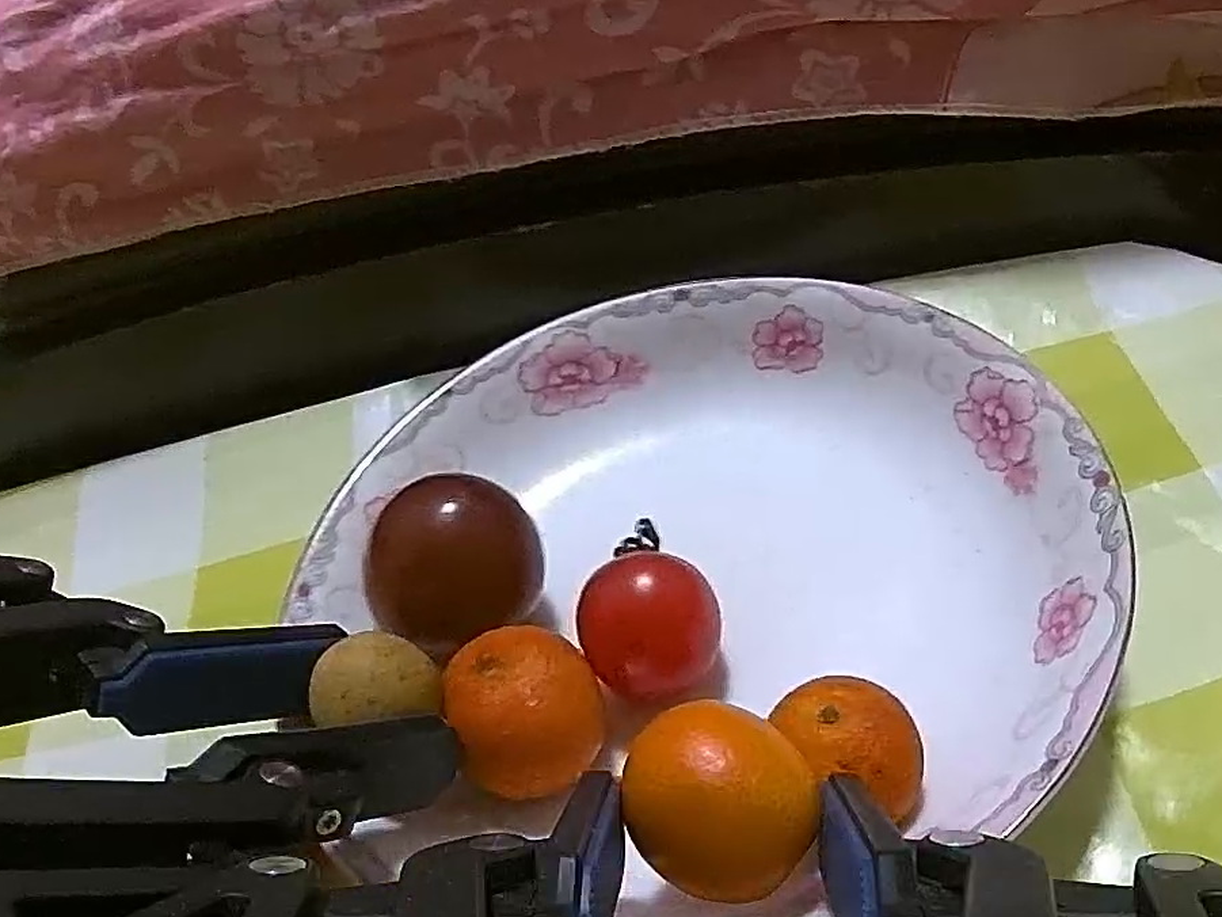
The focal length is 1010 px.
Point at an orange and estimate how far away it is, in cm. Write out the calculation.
Position in the image: (716, 795)
Opposite edges: (644, 728), (789, 873)
Span in pixels = √((789 − 644)² + (873 − 728)²) = 205 px
Real span ≈ 3.0 cm
Distance from the camera = focal length × real span / span in pixels = 1010 × 3.0 / 205 = 14.8 cm
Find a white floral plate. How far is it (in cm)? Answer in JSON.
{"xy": [897, 508], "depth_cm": 23.7}
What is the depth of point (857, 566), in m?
0.230
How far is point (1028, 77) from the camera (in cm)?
26.2
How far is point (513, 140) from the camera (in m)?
0.276
